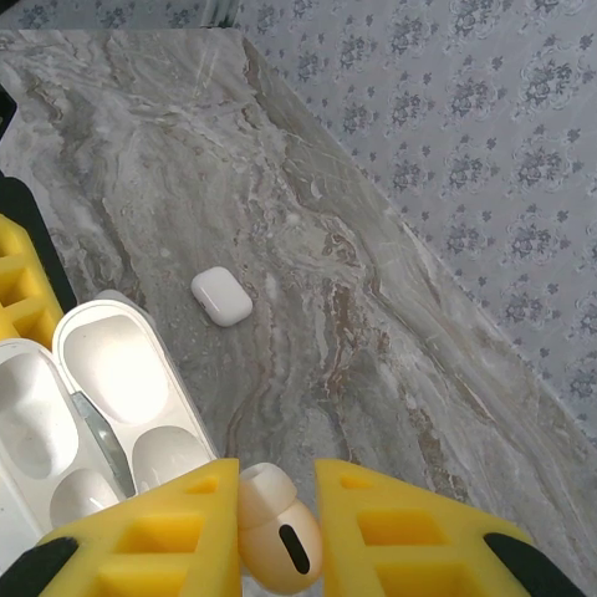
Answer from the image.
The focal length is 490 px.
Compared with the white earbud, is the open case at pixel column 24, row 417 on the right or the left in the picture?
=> left
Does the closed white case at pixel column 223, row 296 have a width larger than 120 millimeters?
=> no
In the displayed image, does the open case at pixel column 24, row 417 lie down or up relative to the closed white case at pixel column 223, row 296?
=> down
